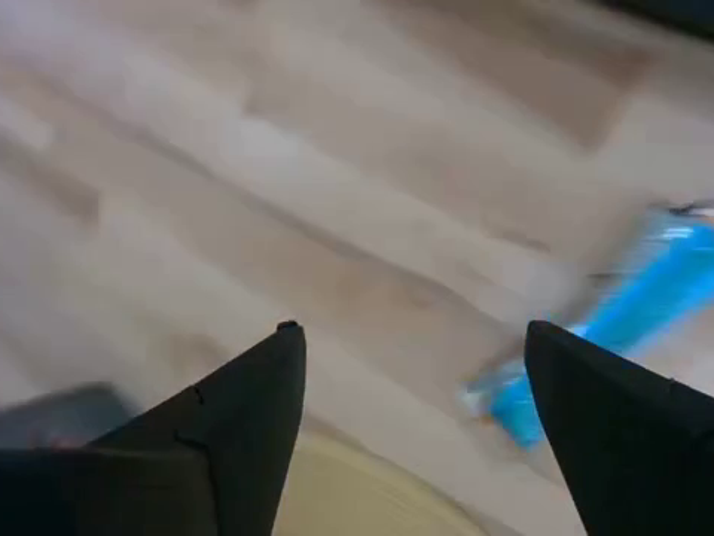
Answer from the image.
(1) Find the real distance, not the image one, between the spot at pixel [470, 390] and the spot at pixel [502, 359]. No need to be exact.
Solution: Estimated: 2 cm.
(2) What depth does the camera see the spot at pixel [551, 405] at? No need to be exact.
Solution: About 9 cm.
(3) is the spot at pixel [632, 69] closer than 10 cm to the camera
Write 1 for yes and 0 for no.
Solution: 0
